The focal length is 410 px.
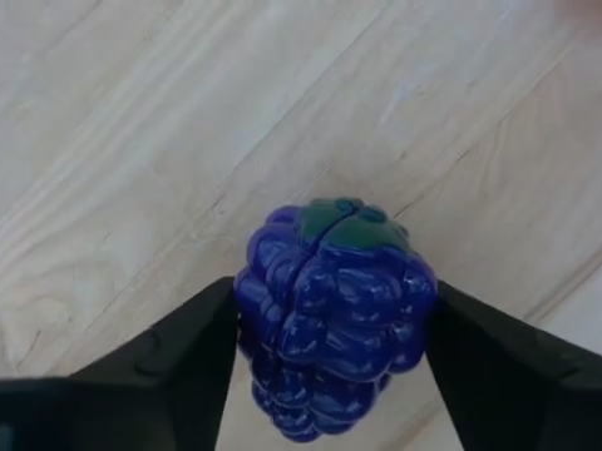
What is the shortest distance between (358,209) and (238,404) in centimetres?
7.8

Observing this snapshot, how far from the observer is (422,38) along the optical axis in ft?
0.39

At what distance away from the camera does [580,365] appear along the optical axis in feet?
0.20

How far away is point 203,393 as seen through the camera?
0.07 meters

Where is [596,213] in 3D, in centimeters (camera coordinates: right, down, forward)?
(8.5, -0.3, 11.7)

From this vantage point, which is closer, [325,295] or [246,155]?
[325,295]

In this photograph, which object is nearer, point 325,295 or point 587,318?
point 325,295

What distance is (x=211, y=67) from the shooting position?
0.12m

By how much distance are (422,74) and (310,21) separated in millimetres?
36

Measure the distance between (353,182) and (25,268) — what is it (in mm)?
111

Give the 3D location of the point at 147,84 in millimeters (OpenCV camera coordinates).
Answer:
(-48, -44, 125)

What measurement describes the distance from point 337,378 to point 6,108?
0.13 meters

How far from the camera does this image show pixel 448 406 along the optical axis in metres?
0.09

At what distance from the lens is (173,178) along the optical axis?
12.7 cm

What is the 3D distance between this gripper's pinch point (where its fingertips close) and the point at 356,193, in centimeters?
3.3

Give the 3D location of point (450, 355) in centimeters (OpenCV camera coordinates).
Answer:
(3.2, 2.8, 8.8)

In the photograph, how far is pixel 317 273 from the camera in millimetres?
82

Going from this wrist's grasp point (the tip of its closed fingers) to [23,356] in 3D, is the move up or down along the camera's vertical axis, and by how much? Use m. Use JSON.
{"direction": "down", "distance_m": 0.025}

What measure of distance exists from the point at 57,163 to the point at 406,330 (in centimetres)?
11.8

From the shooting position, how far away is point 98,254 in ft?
0.43

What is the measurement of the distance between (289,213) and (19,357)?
0.11 metres

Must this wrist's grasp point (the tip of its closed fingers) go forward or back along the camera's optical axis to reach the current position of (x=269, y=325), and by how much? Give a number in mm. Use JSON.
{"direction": "back", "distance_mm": 23}

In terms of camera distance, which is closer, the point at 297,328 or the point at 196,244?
the point at 297,328

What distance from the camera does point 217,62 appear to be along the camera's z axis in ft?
0.40

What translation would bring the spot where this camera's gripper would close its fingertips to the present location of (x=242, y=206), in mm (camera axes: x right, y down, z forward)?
(-27, -26, 16)
